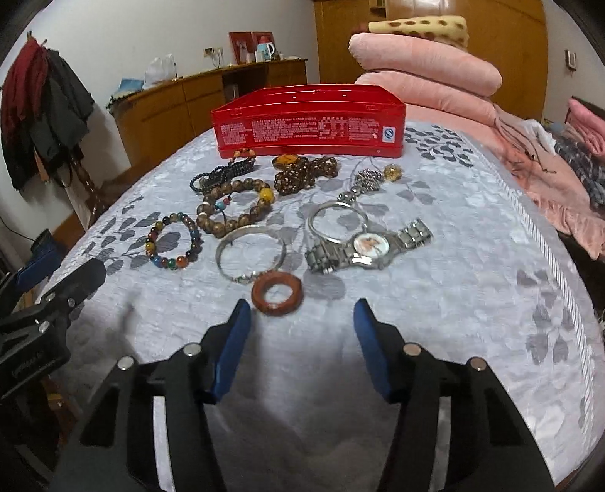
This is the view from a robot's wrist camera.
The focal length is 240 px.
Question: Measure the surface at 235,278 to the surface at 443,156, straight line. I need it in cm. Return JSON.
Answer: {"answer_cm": 30.4}

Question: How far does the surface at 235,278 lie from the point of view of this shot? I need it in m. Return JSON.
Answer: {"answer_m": 0.147}

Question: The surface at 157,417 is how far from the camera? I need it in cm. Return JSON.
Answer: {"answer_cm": 8.0}

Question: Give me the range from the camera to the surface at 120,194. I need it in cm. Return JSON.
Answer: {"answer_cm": 120.9}

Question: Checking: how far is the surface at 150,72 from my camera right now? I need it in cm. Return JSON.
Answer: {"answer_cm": 103.4}

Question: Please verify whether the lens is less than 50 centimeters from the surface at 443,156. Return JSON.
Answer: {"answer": true}

